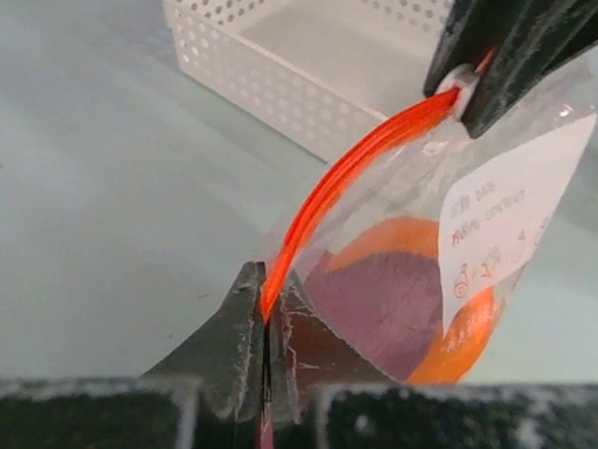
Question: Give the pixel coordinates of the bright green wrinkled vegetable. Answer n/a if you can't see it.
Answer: n/a

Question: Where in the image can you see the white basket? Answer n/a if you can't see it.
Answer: <255, 58>

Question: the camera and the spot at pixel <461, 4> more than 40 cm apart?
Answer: no

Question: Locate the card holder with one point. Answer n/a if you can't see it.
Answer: n/a

